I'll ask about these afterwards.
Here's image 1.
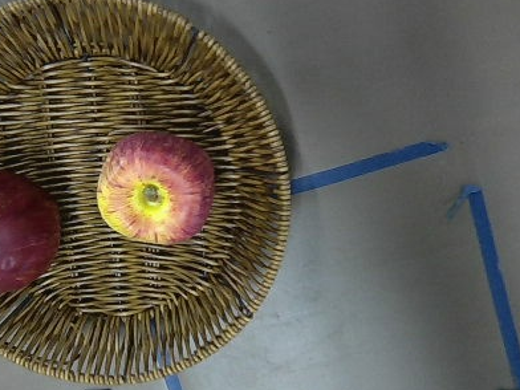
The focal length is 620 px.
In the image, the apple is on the left.
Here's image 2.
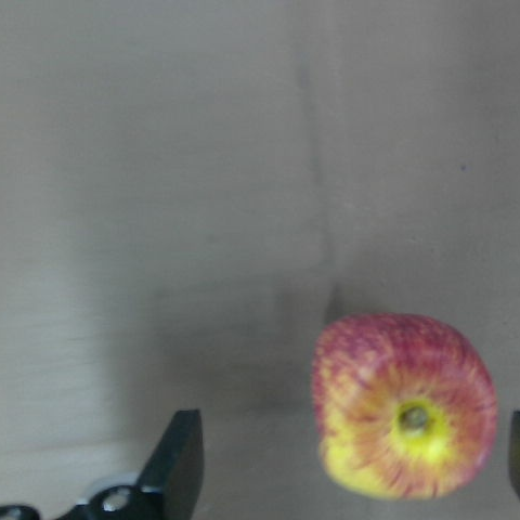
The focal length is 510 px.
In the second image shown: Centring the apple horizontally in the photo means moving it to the left.
